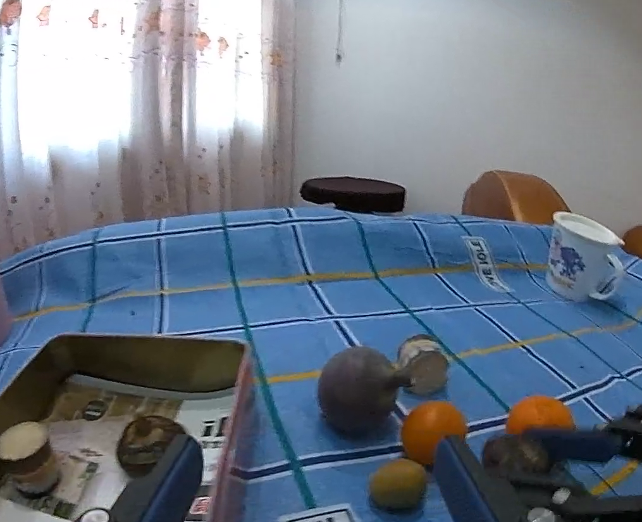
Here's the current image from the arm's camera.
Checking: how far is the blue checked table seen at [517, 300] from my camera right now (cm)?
roughly 41.3cm

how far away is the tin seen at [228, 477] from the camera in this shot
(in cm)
roughly 14.0cm

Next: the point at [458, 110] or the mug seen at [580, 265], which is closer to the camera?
the mug seen at [580, 265]

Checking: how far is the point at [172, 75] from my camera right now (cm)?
roughly 134.6cm

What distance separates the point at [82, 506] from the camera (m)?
roughly 0.142m

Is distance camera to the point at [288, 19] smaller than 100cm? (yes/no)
no

